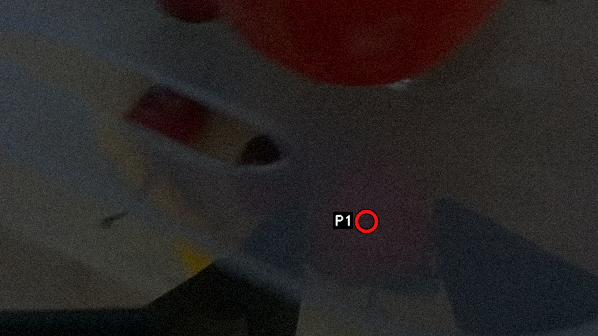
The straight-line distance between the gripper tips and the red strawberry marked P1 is 1.7 cm.
